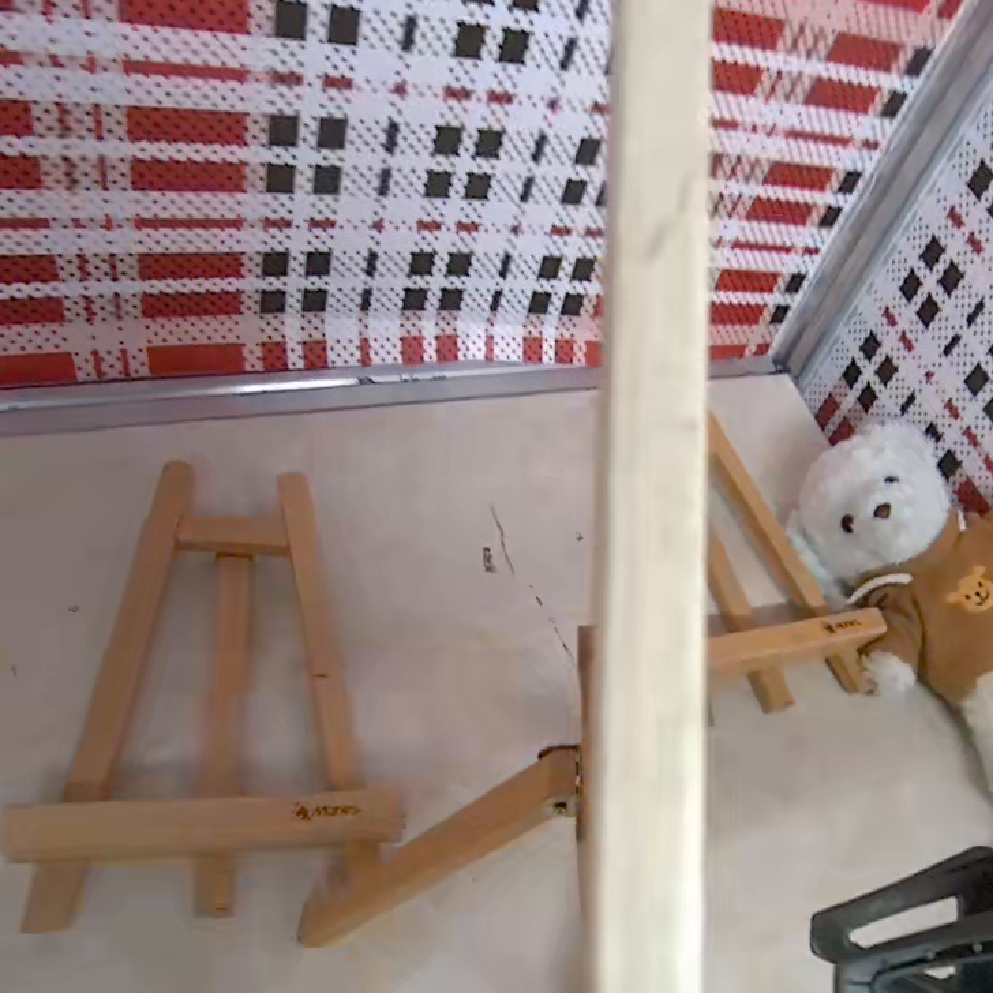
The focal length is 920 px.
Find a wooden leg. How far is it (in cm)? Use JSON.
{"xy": [131, 641], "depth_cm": 53.0}
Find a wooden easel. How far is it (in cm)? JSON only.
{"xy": [349, 817], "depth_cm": 50.1}
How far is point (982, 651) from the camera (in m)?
0.710
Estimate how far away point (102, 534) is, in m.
0.583
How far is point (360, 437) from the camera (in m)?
0.695
